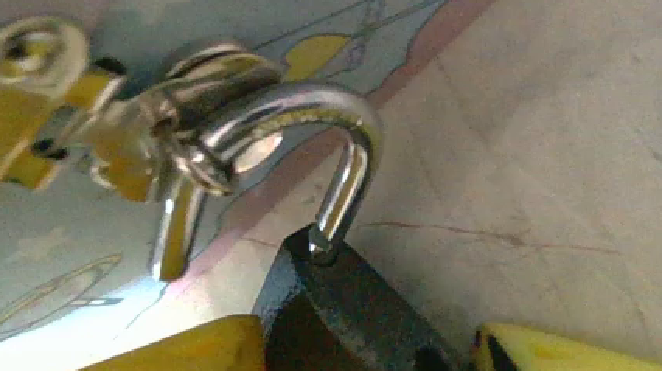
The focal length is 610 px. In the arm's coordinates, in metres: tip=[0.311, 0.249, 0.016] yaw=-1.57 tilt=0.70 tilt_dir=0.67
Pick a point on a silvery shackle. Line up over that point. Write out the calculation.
Silvery shackle: pixel (324, 117)
Where the gripper would land: (372, 347)
Gap right in the picture ≈ 0.007 m (measured parallel to the ground, though from here the point appears left of the landing spot)
Gap up in the picture ≈ 0.033 m
Picture right, in the arm's axes = (cos(yaw), sin(yaw)) = (cos(-1.57), sin(-1.57)) = (0.001, -1.000)
Picture up, in the arm's axes = (-sin(yaw), cos(yaw)) = (1.000, 0.001)
Move = gap right × picture right + gap up × picture up = 0.007 × (0.001, -1.000) + 0.033 × (1.000, 0.001) = (0.033, -0.007) m
Target = tip + move = (0.311, 0.249) + (0.033, -0.007) = (0.344, 0.242) m
Length of the move = √(0.033² + (-0.007)²) = 0.034 m
Lined up to begin with (within 0.02 m)? 0.034 ≥ 0.02, so no
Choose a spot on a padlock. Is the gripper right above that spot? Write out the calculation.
Padlock: pixel (339, 317)
Where the gripper would land: (372, 347)
Gap right in the picture ≈ 0.001 m
Gap up in the picture ≈ 0.007 m
Picture right, in the arm's axes = (cos(yaw), sin(yaw)) = (cos(-1.57), sin(-1.57)) = (0.001, -1.000)
Picture up, in the arm's axes = (-sin(yaw), cos(yaw)) = (1.000, 0.001)
Move = gap right × picture right + gap up × picture up = 0.001 × (0.001, -1.000) + 0.007 × (1.000, 0.001) = (0.007, -0.001) m
Target = tip + move = (0.311, 0.249) + (0.007, -0.001) = (0.318, 0.248) m
Length of the move = √(0.007² + (-0.001)²) = 0.007 m
Lined up (within 0.02 m)? 0.007 < 0.02, so yes
